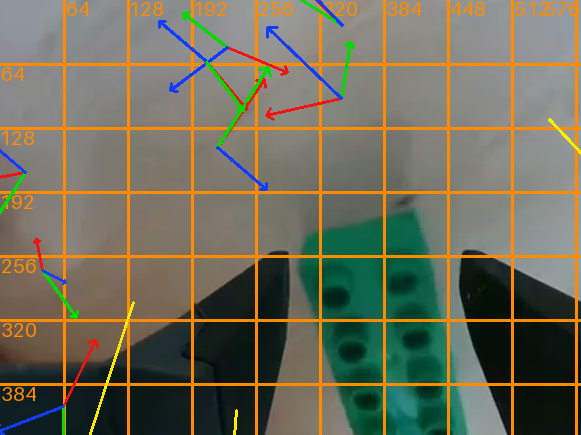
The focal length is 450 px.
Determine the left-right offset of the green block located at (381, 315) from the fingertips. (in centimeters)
right by 0.6
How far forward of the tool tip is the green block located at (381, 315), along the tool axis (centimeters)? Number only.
1.7
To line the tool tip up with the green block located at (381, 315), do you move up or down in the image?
down
